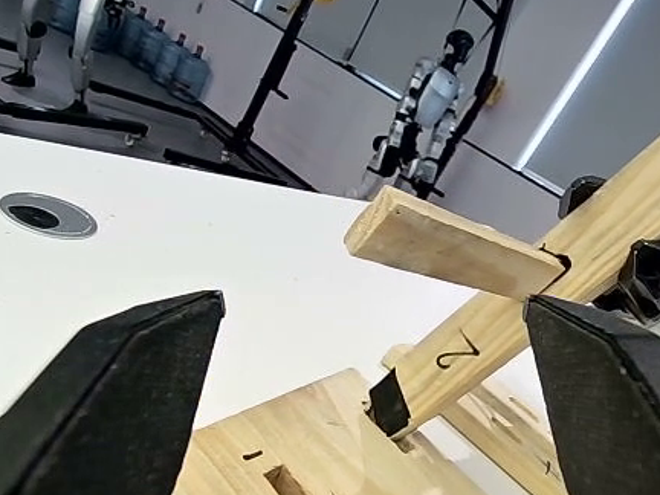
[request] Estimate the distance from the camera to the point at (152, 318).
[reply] 7.9 cm.
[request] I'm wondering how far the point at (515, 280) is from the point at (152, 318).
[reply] 17.5 cm.
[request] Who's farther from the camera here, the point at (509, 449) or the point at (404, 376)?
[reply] The point at (509, 449).
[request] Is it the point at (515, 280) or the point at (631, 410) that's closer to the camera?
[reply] The point at (631, 410).
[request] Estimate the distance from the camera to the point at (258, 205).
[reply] 59.7 cm.
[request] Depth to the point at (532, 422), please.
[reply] 41.2 cm.
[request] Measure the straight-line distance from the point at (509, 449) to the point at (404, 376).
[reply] 15.1 cm.
